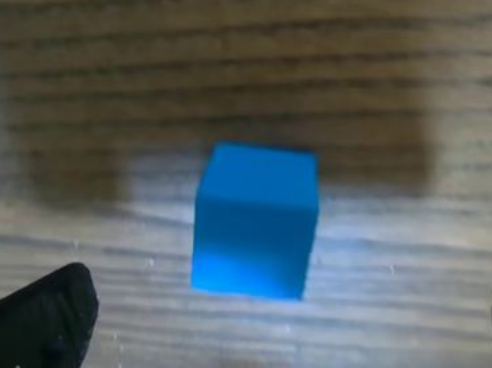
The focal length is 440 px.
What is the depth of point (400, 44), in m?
0.10
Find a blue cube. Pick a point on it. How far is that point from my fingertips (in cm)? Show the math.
Where the fingertips would meet: pixel (292, 290), depth ≈ 9.9 cm
Blue cube: pixel (256, 202), depth ≈ 9.3 cm
Forward = object depth − fingertip depth = 9.3 − 9.9 = -0.6 cm
Right of the fingertips ≈ -0.8 cm
Down from the fingertips ≈ -2.1 cm
Total distance = √(forward² + right² + down²) = √((-0.6)² + (-0.8)² + (-2.1)²) = 2.3 cm
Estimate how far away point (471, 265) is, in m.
0.13
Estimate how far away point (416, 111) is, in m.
0.11
